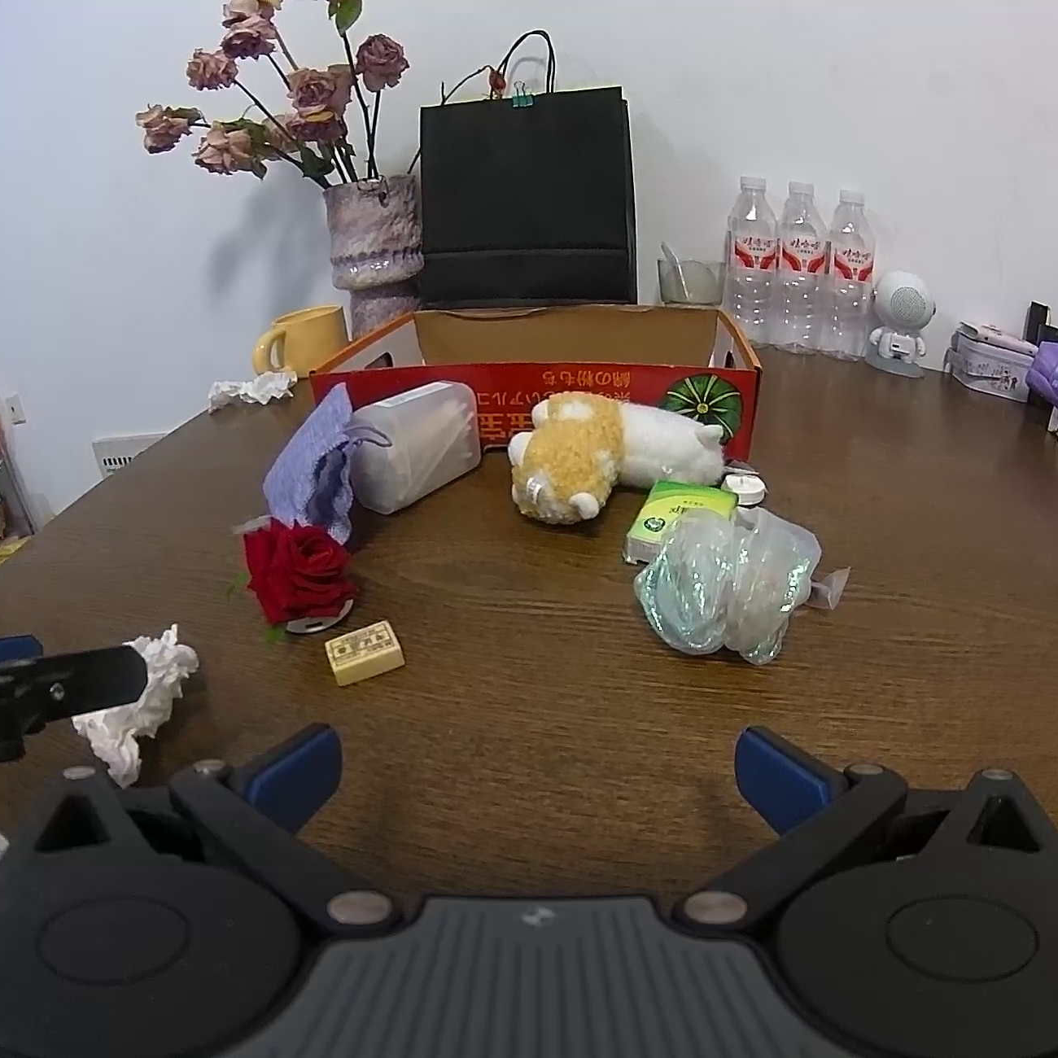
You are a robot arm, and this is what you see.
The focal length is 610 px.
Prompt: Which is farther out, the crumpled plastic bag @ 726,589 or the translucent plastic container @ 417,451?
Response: The translucent plastic container.

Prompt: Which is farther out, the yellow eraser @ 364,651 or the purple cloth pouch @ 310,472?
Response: The purple cloth pouch.

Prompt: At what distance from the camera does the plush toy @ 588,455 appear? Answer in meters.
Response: 0.321 m.

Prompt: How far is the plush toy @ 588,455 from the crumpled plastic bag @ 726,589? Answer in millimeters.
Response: 130 mm.

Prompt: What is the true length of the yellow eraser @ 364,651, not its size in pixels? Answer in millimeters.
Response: 32 mm.

